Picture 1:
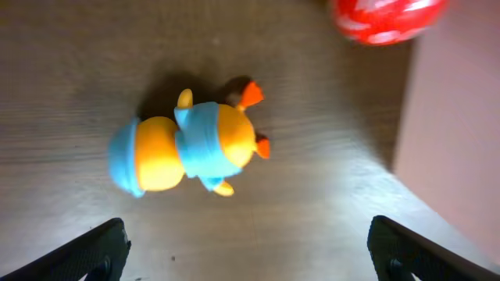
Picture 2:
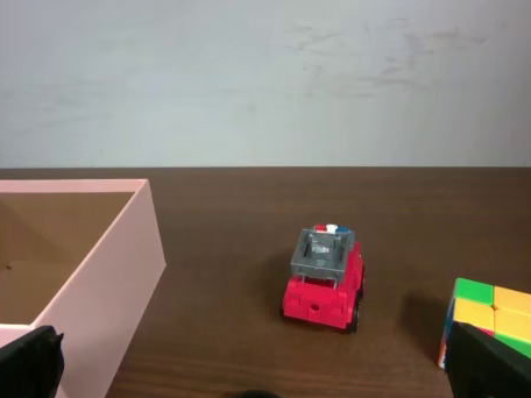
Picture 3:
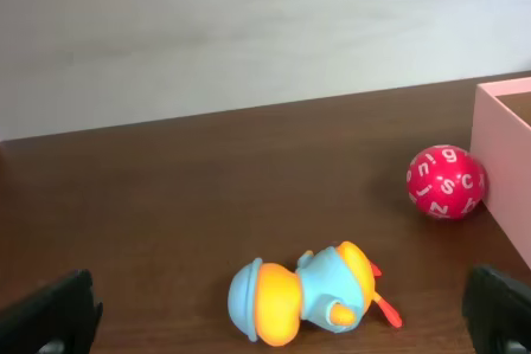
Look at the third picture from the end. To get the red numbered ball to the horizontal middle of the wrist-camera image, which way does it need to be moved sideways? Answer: Left.
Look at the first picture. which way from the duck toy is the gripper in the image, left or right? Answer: Right.
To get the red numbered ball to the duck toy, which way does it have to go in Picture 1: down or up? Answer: Down.
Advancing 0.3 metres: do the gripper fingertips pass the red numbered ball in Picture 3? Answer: Yes.
